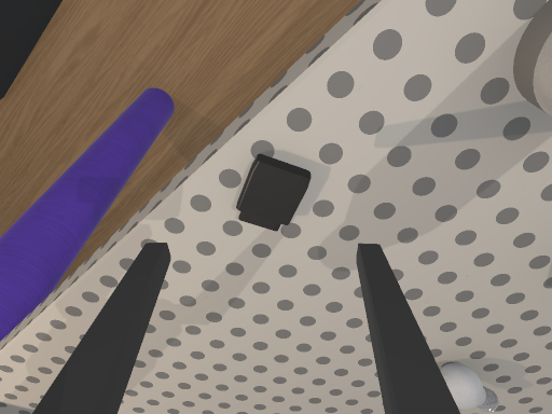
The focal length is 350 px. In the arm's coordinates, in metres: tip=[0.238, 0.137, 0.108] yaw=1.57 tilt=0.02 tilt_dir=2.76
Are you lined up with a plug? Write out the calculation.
Plug: at (272, 192)
Spot straight below the gripper: (268, 172)
Error right in the image: about 0.002 m
Error up in the image: about -0.012 m
Image right, in the arm's axes = (cos(yaw), sin(yaw)) = (cos(1.57), sin(1.57)) = (0.001, 1.000)
Image up, in the arm's axes = (-sin(yaw), cos(yaw)) = (-1.000, 0.001)
Move = error right * image right + error up * image up = 0.002 * (0.001, 1.000) + (-0.012) * (-1.000, 0.001) = (0.012, 0.002) m
New position = tip + move = (0.238, 0.137) + (0.012, 0.002) = (0.250, 0.139) m
Distance to move = sqrt(0.012^2 + 0.002^2) = 0.012 m
Lined up (within 0.02 m)? 0.012 < 0.02, so yes
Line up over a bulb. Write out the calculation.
Bulb: at (468, 388)
Spot straight below the gripper: (268, 172)
Error right in the image: about 0.138 m
Error up in the image: about -0.170 m
Image right, in the arm's axes = (cos(yaw), sin(yaw)) = (cos(1.57), sin(1.57)) = (0.001, 1.000)
Image up, in the arm's axes = (-sin(yaw), cos(yaw)) = (-1.000, 0.001)
Move = error right * image right + error up * image up = 0.138 * (0.001, 1.000) + (-0.170) * (-1.000, 0.001) = (0.170, 0.138) m
New position = tip + move = (0.238, 0.137) + (0.170, 0.138) = (0.408, 0.275) m
Distance to move = sqrt(0.170^2 + 0.138^2) = 0.219 m
Already lined up (within 0.02 m)? 0.219 >= 0.02, so no
